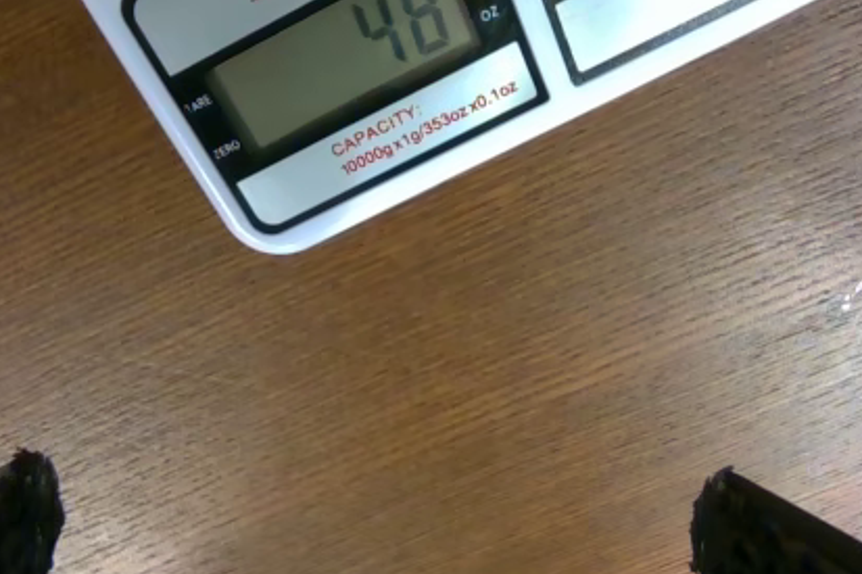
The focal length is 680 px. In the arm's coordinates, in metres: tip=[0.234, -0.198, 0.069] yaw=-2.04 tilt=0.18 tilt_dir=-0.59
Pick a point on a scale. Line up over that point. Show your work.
Scale: at (345, 42)
Going straight down, the gripper lands at: (381, 311)
Gap right in the picture ≈ -0.008 m
Gap up in the picture ≈ 0.064 m
Picture right, in the arm's axes = (cos(yaw), sin(yaw)) = (cos(-2.04), sin(-2.04)) = (-0.452, -0.892)
Picture up, in the arm's axes = (-sin(yaw), cos(yaw)) = (0.892, -0.452)
Move = gap right × picture right + gap up × picture up = -0.008 × (-0.452, -0.892) + 0.064 × (0.892, -0.452) = (0.061, -0.022) m
New position = tip + move = (0.234, -0.198) + (0.061, -0.022) = (0.295, -0.220) m
Distance to move = √(0.061² + (-0.022)²) = 0.065 m
Lined up to begin with (within 0.02 m)? 0.065 ≥ 0.02, so no
